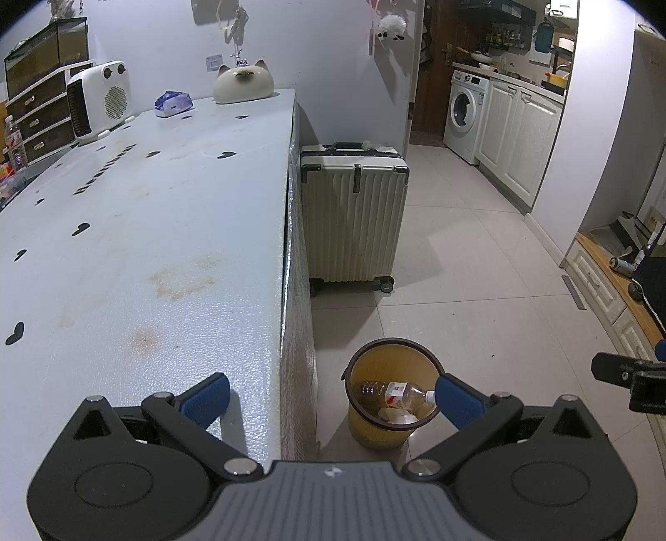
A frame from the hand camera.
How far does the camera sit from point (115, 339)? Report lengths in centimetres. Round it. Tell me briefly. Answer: The distance from the camera to point (115, 339) is 17 cm.
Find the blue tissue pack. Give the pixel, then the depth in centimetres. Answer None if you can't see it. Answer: (172, 102), 64 cm
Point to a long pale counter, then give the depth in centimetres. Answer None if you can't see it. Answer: (145, 249), 24 cm
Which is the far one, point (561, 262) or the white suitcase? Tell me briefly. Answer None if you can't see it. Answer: Comparing point (561, 262) with the white suitcase, the object at greater depth is point (561, 262).
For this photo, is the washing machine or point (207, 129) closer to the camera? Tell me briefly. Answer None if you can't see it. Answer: Of the washing machine and point (207, 129), the lower depth value goes to point (207, 129).
